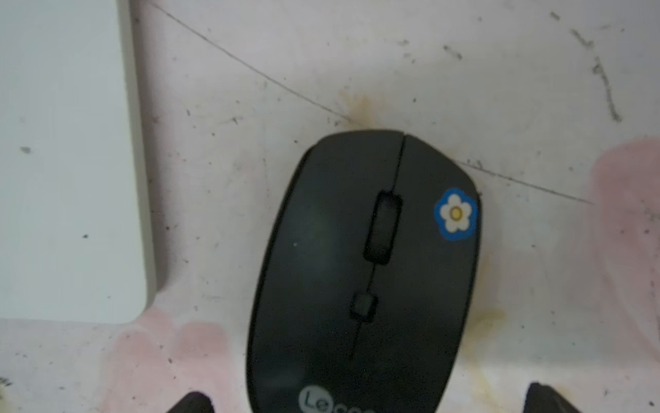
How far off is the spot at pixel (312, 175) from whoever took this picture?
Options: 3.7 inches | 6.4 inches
3.7 inches
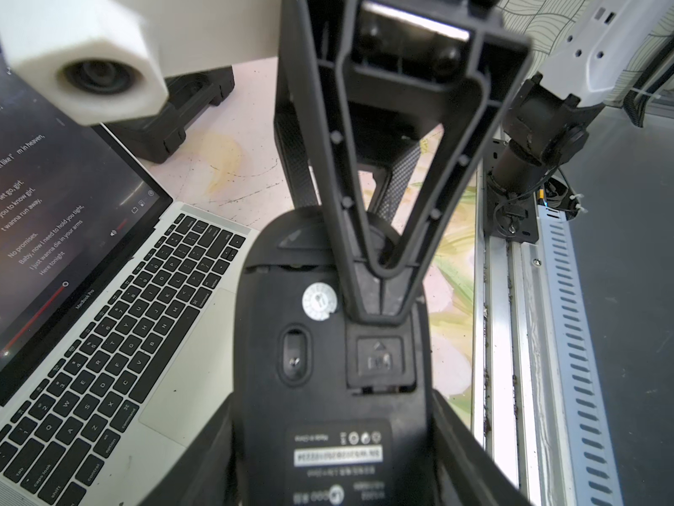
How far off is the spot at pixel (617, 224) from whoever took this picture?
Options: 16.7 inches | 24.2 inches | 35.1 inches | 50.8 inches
16.7 inches
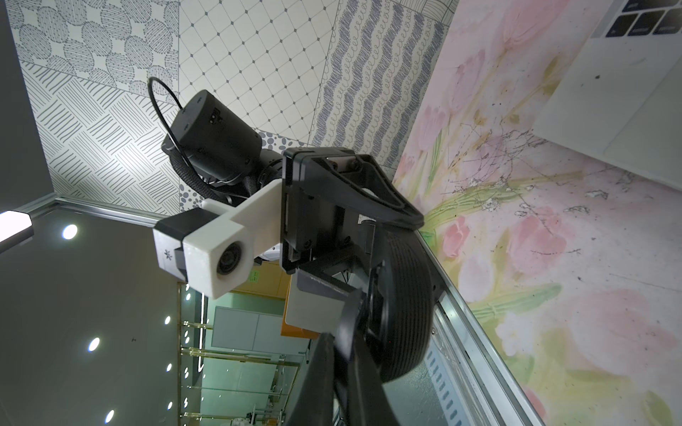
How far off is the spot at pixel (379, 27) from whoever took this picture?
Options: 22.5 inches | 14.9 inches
22.5 inches
